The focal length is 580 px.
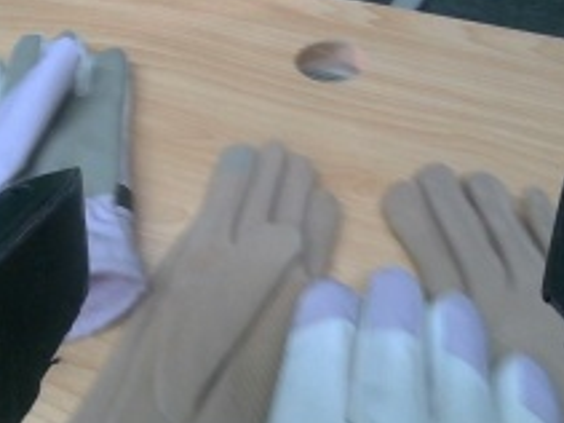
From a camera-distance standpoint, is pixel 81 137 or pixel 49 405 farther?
pixel 81 137

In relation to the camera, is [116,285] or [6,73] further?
[6,73]

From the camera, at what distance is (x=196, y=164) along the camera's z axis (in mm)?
356

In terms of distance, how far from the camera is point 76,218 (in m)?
0.088

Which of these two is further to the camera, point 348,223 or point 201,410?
point 348,223

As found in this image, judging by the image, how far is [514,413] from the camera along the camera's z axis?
22.7 cm

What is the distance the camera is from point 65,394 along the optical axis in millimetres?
266

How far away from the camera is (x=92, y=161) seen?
322 millimetres

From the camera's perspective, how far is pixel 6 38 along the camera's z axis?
45.2 cm

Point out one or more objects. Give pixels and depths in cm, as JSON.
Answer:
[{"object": "tan glove", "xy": [233, 285], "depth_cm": 27.6}]

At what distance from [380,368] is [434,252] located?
0.088m

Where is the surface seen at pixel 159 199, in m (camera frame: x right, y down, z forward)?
(-0.072, -0.007, 0.339)

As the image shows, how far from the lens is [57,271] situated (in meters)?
0.082

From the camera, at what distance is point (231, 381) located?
0.255 meters

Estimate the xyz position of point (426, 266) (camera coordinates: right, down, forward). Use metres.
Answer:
(0.072, 0.027, 0.295)

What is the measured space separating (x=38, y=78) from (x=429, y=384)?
0.268 metres

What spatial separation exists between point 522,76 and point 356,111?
0.396 feet

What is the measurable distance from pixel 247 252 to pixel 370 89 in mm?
170
